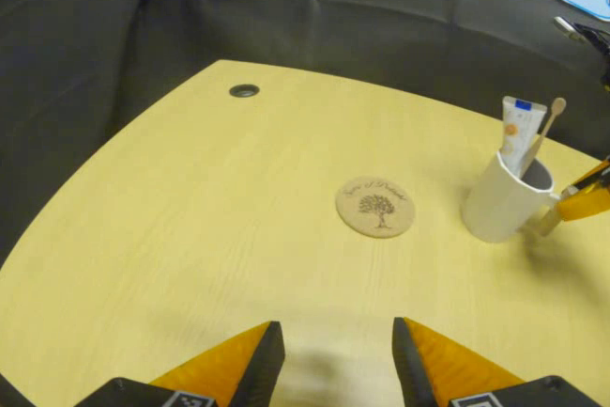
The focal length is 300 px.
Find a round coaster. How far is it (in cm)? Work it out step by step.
Pixel: (374, 204)
Opposite edges: (337, 207), (414, 207)
Span in pixels = 414 - 337 = 77 px
Actual span ≈ 10.1 cm
Depth = focal length * actual span / span in pixels = 300 * 10.1 / 77 = 39.4 cm
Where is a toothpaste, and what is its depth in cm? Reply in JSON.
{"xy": [525, 112], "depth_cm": 28.2}
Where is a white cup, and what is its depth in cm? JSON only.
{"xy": [504, 201], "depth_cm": 31.1}
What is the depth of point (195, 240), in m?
0.299
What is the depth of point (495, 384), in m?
0.078
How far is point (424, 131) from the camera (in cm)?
52.8
